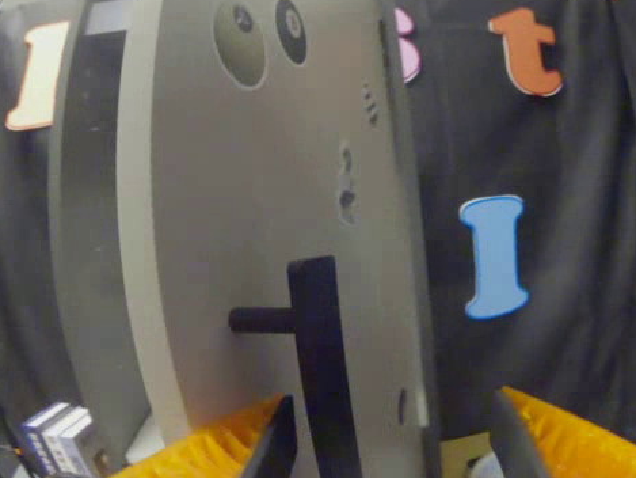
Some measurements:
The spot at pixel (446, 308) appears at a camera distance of 103.2 cm.
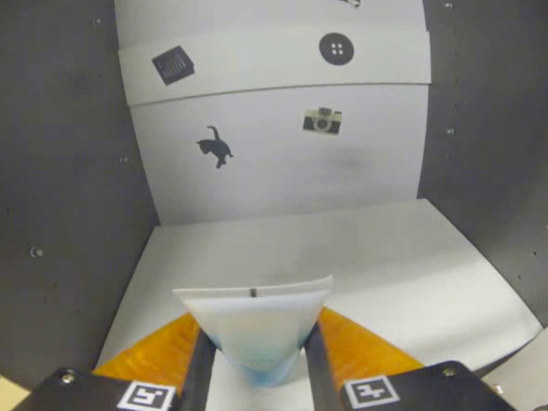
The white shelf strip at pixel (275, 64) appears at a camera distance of 29.5 cm.
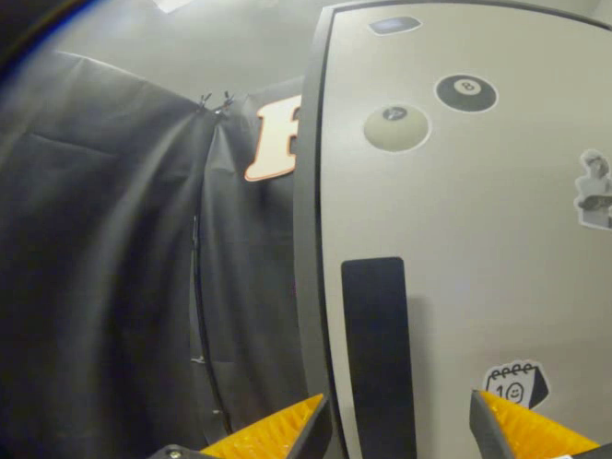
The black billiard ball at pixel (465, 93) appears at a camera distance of 18.0 cm.
